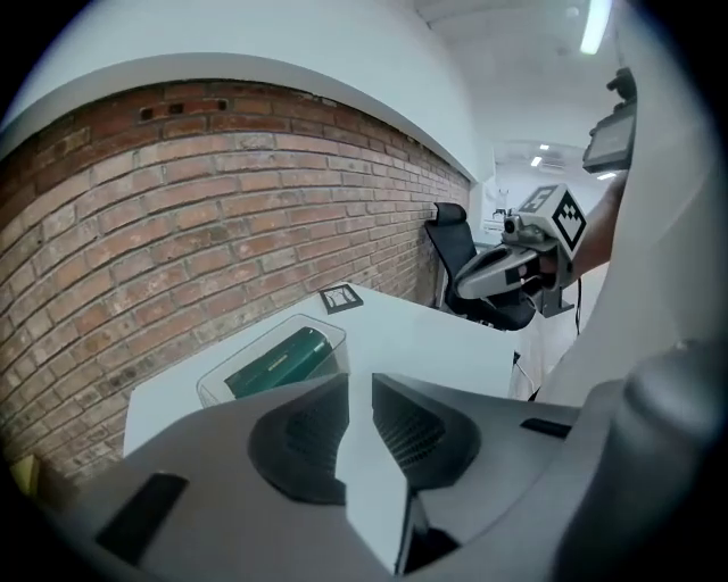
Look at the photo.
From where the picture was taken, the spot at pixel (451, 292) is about 1.085 meters away.
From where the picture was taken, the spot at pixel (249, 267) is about 0.424 meters away.
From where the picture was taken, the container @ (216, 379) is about 0.201 meters away.
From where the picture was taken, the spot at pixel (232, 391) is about 0.178 meters away.
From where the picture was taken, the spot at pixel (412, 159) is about 0.880 meters away.
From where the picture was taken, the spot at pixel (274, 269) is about 0.481 meters away.
